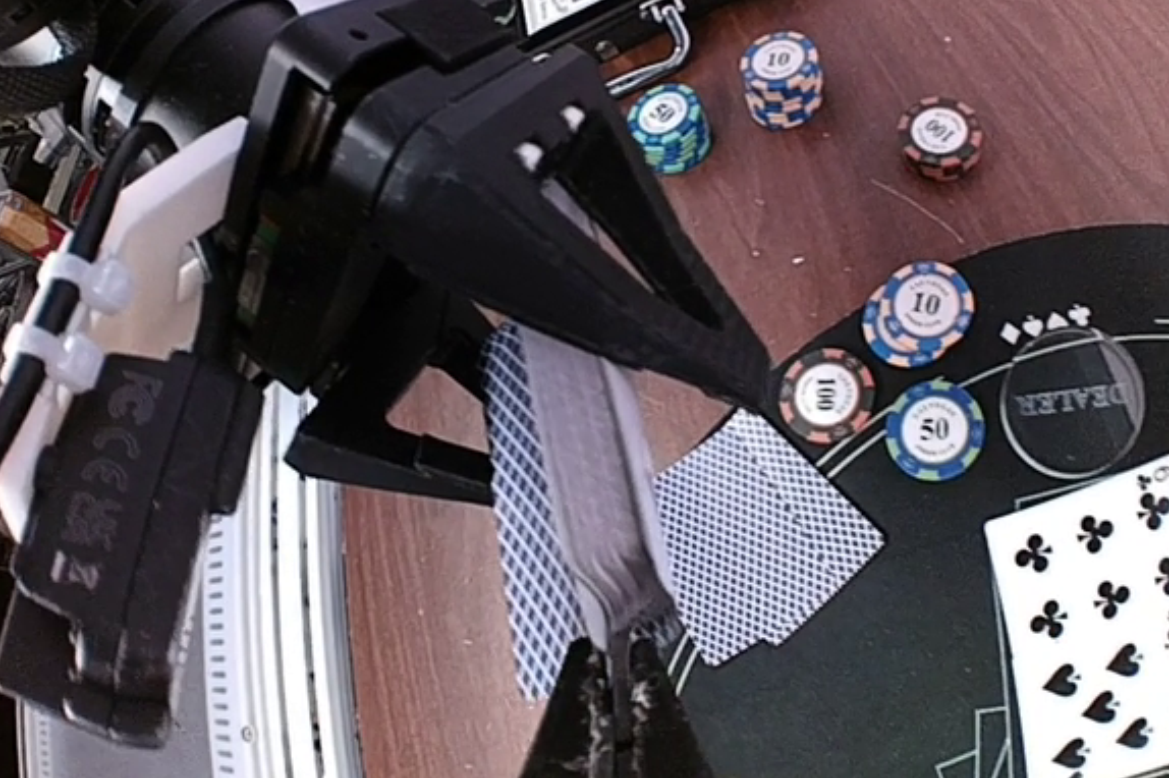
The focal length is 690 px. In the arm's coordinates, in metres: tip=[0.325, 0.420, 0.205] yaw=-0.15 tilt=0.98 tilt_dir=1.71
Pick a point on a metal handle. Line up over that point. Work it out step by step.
Metal handle: at (664, 11)
Going straight down, the gripper lands at: (806, 644)
Error right in the picture ≈ -0.027 m
Error up in the picture ≈ 0.339 m
Picture right, in the arm's axes = (cos(yaw), sin(yaw)) = (cos(-0.15), sin(-0.15)) = (0.989, -0.149)
Picture up, in the arm's axes = (-sin(yaw), cos(yaw)) = (0.149, 0.989)
Move = error right * picture right + error up * picture up = -0.027 * (0.989, -0.149) + 0.339 * (0.149, 0.989) = (0.024, 0.339) m
Target = tip + move = (0.325, 0.420) + (0.024, 0.339) = (0.349, 0.759) m
Length of the move = sqrt(0.024^2 + 0.339^2) = 0.340 m
Lined up before moving (within 0.02 m)? 0.340 >= 0.02, so no
